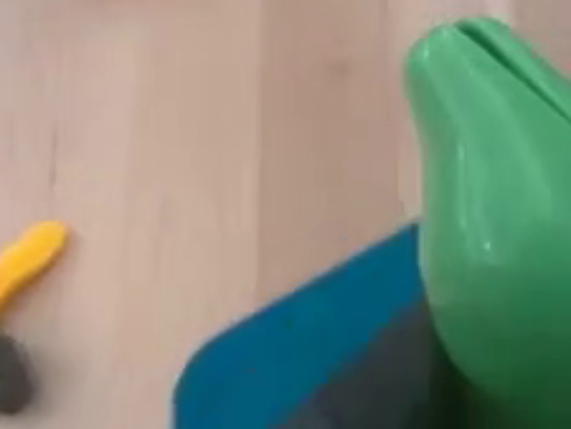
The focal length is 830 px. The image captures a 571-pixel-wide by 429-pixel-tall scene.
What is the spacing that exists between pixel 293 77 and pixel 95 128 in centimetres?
7.4

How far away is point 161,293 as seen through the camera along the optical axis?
0.949ft

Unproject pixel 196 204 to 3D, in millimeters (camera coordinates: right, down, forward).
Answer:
(-29, -4, 300)

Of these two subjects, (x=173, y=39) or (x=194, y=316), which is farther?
(x=173, y=39)

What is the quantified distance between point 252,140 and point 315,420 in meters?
0.237

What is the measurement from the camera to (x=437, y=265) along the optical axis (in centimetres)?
8.7

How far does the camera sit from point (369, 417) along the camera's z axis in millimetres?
71

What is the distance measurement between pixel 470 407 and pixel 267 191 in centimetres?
20.9

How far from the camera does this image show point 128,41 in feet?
1.099

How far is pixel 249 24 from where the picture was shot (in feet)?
1.067

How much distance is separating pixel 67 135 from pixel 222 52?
0.063 m

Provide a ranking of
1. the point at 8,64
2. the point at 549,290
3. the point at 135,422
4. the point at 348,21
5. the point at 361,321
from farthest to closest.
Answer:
the point at 8,64
the point at 348,21
the point at 135,422
the point at 361,321
the point at 549,290

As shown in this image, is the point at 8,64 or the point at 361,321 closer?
the point at 361,321

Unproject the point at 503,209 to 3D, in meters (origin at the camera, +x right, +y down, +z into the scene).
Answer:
(0.022, -0.001, 0.081)

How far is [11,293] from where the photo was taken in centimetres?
29.5

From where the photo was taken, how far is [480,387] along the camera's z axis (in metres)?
0.086

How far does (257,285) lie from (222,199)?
0.035 m

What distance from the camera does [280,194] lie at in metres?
0.293

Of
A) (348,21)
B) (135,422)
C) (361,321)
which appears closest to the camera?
(361,321)

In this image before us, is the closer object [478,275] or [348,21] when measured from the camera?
[478,275]

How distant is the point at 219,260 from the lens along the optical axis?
11.37 inches

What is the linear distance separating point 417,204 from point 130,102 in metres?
0.116

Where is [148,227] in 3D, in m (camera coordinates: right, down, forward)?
(-0.045, 0.004, 0.301)
